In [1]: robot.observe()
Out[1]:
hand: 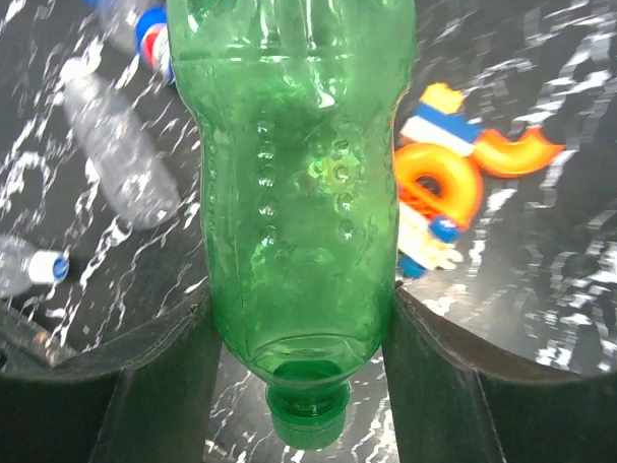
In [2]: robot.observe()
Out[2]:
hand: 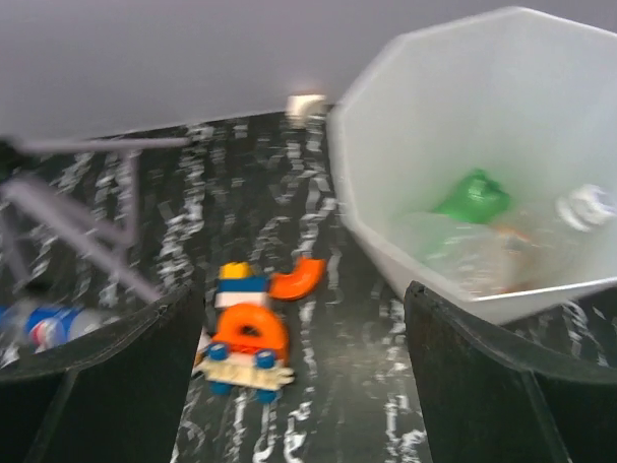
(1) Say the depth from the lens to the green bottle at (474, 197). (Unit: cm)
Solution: 42.8 centimetres
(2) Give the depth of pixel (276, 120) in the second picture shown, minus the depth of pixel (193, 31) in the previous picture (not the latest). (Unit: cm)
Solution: 58.7 centimetres
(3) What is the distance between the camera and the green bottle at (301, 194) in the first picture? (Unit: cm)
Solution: 9.9 centimetres
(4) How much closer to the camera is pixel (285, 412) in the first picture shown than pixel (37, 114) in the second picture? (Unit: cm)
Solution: 57.9 centimetres
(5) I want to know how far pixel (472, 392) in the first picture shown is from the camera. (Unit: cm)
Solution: 6.8 centimetres
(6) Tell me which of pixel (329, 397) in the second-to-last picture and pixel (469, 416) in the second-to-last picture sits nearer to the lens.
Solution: pixel (469, 416) in the second-to-last picture
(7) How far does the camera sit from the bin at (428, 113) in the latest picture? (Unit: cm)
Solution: 36.7 centimetres
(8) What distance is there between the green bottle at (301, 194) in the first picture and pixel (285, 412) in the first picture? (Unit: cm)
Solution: 8.2 centimetres
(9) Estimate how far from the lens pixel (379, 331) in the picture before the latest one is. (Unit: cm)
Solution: 12.6 centimetres
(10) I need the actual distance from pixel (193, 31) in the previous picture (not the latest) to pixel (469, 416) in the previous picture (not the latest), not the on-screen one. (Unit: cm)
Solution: 9.8 centimetres
